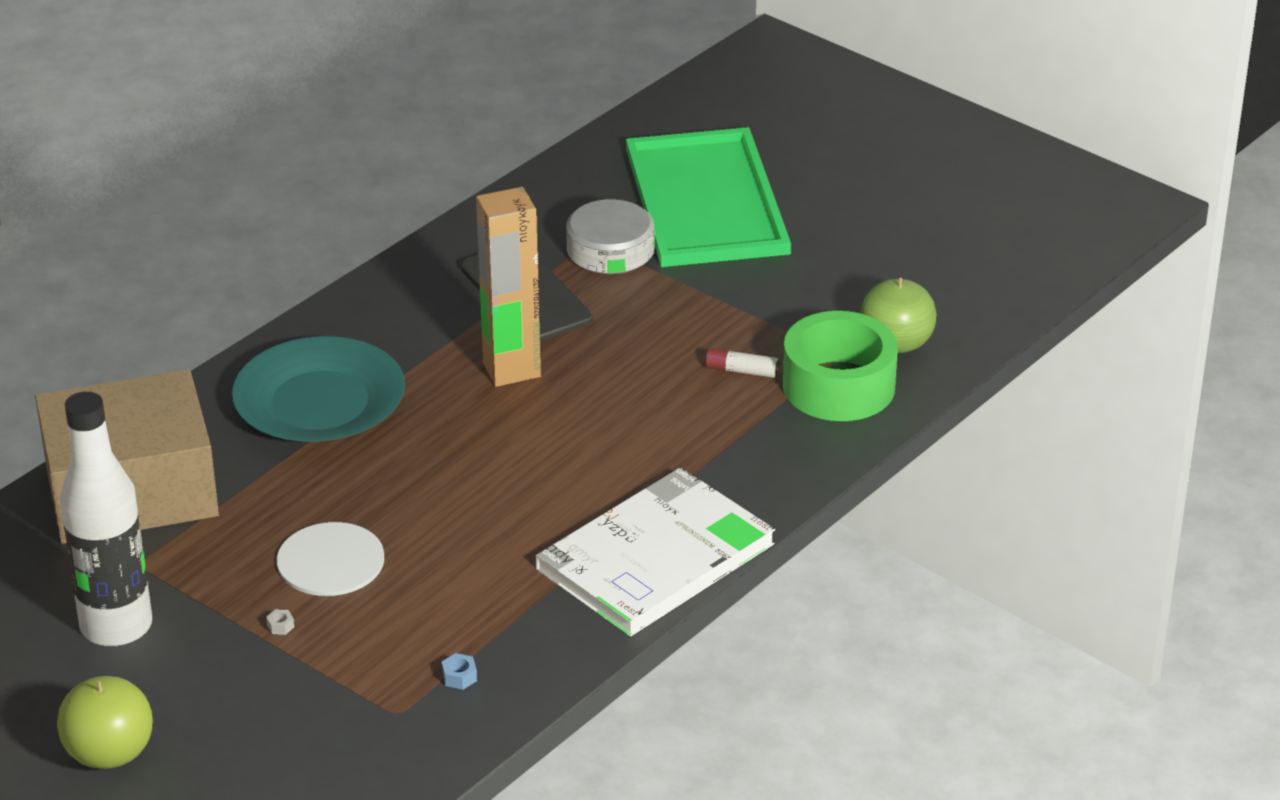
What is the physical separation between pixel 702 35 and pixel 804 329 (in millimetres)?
1834

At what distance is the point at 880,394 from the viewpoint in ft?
8.867

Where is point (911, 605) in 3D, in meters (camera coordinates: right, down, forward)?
(0.317, 0.240, 3.488)

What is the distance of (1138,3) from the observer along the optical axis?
2.920 m

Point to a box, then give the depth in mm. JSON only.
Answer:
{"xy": [143, 445], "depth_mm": 2553}

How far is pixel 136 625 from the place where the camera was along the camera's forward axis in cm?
246.9

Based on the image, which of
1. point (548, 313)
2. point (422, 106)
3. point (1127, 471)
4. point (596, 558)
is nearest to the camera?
point (596, 558)

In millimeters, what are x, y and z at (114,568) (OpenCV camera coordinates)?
(-426, 136, 2422)

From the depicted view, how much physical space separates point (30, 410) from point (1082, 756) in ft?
4.600

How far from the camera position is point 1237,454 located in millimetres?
3708

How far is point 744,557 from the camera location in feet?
8.363

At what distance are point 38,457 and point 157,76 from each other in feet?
2.930

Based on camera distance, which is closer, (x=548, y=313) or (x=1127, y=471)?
(x=548, y=313)

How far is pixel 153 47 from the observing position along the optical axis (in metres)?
4.476

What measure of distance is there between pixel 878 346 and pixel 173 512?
25.79 inches

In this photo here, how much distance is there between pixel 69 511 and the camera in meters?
2.391

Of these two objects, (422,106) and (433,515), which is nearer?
(433,515)

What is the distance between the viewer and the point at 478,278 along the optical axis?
9.400ft
